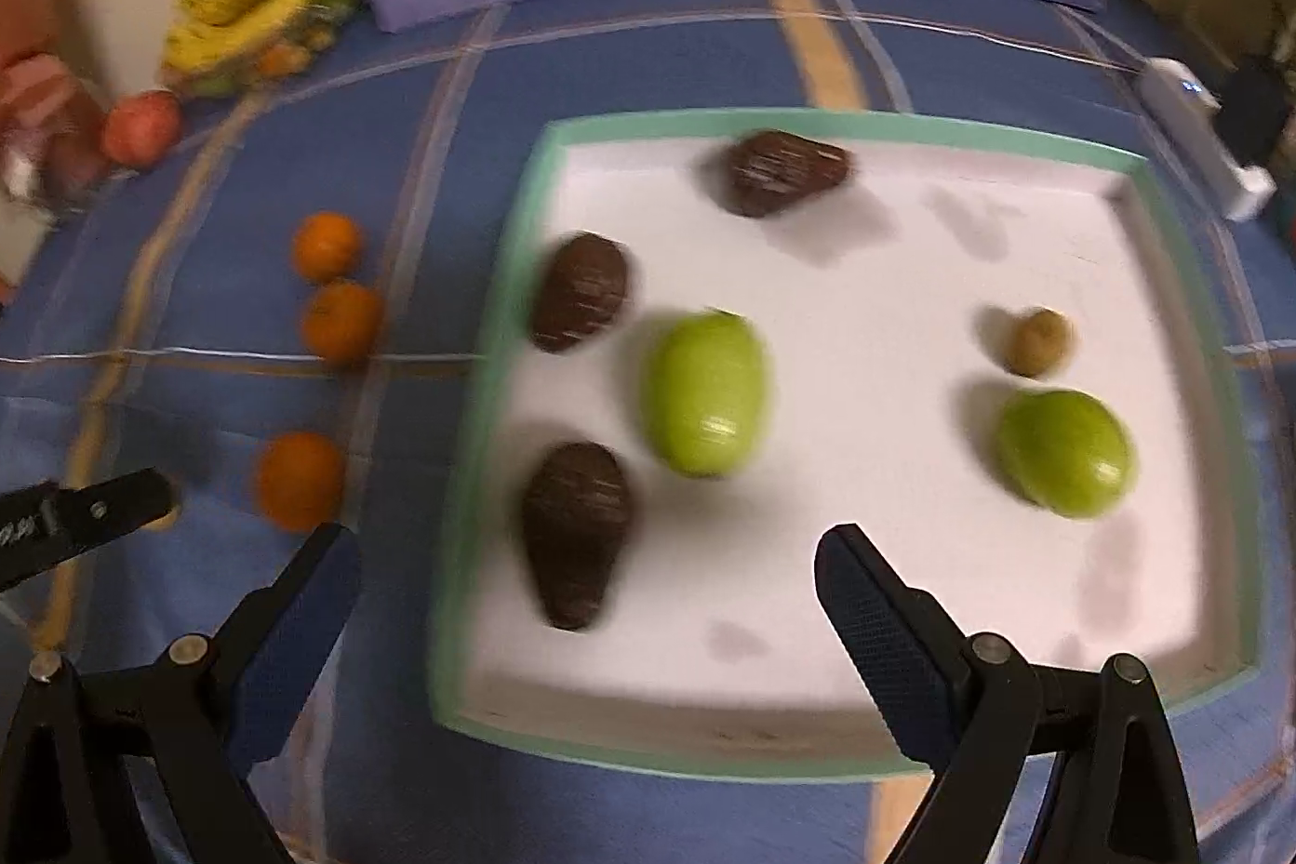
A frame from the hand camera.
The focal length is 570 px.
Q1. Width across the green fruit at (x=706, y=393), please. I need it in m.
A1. 0.038

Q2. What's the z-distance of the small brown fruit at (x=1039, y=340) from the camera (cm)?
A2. 14.9

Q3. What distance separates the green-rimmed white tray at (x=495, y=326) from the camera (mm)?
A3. 195

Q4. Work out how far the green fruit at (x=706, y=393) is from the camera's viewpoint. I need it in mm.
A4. 157

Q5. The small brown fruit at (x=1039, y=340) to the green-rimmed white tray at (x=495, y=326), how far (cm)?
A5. 19.2

